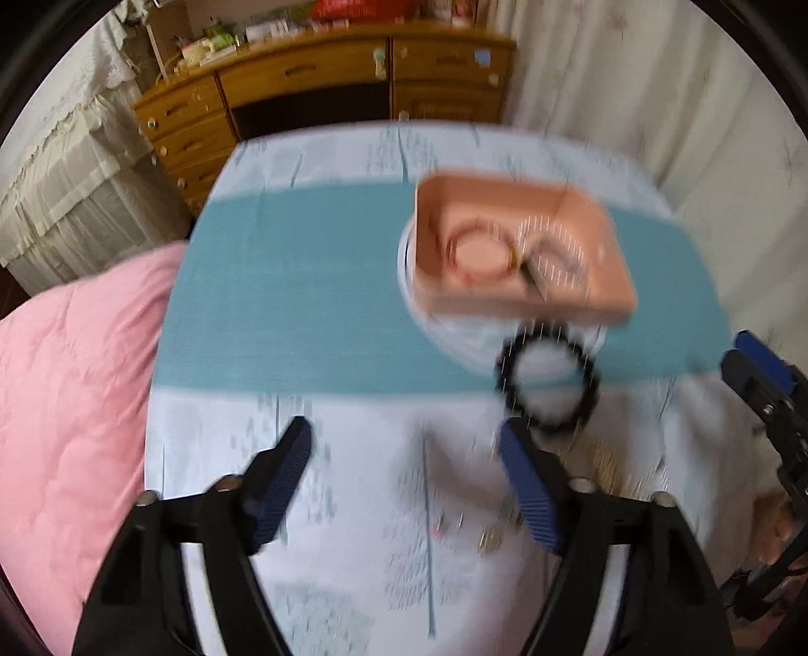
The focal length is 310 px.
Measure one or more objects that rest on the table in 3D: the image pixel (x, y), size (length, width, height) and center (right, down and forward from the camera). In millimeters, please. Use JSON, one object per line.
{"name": "pink plastic tray", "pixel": [485, 245], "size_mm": [180, 139, 46], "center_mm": [99, -69, 240]}

